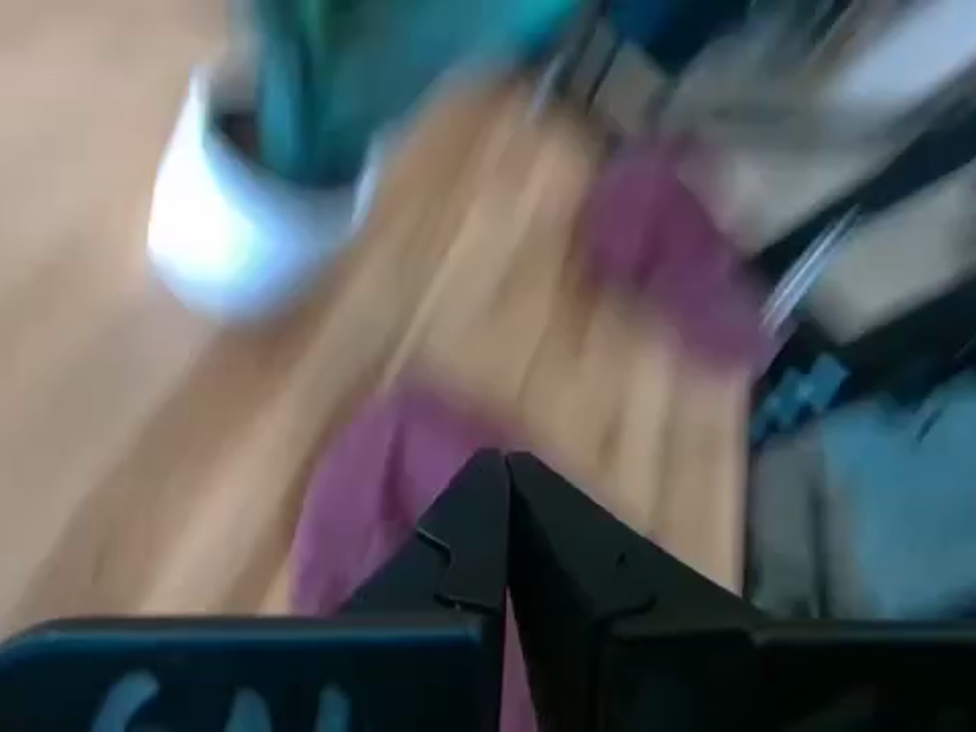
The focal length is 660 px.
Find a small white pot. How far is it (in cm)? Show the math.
Pixel: (249, 232)
Edge pixels: (161, 163), (331, 259)
Size in pixels = √((331 − 161)² + (259 − 163)²) = 195 px
Physical size ≈ 9.3 cm
Depth = focal length × physical size / size in pixels = 660 × 9.3 / 195 = 31.5 cm
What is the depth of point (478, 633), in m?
0.04
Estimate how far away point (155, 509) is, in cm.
27.8
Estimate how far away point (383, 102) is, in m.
0.27
